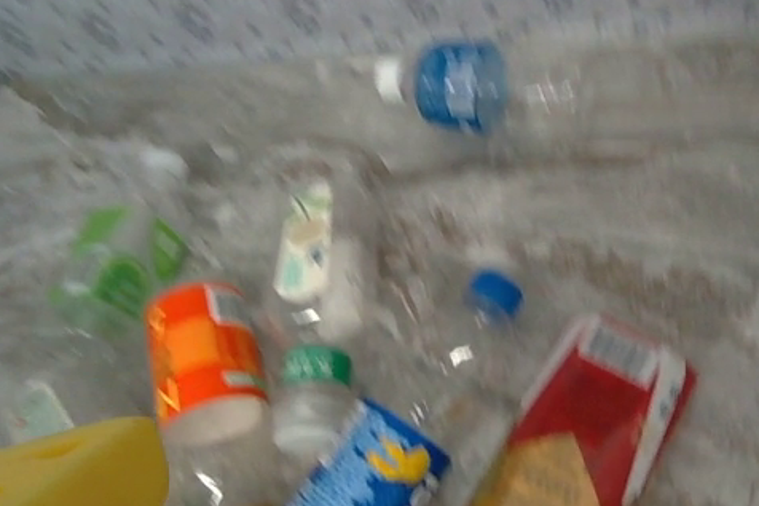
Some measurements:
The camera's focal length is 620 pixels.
With the least rotation, the arm should get the loose-looking blue cap at (496, 294) off the edge of the image. Should the camera yaw left or right?
Left.
If a marble started at the orange label at (204, 356) and rolled straight toward the left edge of the photo, would it cross the photo's centre line?
No.
In the camera's view, which direction should the gripper travel to get farther from the orange label at (204, 356), right or left?
Right.
